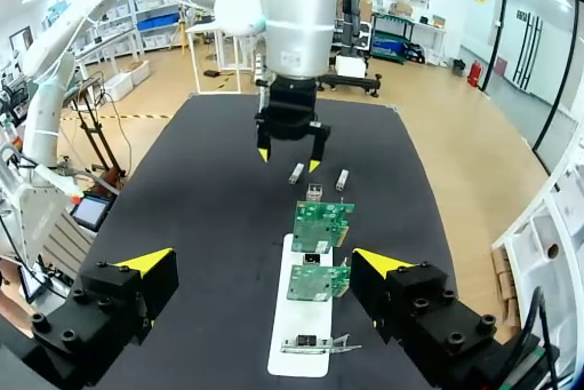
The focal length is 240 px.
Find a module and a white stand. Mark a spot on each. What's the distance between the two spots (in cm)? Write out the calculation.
Module: pixel (319, 227), depth ≈ 28.8 cm
White stand: pixel (296, 318), depth ≈ 28.9 cm
Difference across the image ≈ 14.0 cm
Depth difference = 28.9 − 28.8 = 0.1 cm
Straight-line distance = √(difference across the image² + depth difference²) = √(14.0² + 0.1²) = 14.0 cm
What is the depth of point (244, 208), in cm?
43.5
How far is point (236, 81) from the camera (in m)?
2.600
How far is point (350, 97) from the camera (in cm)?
232.3
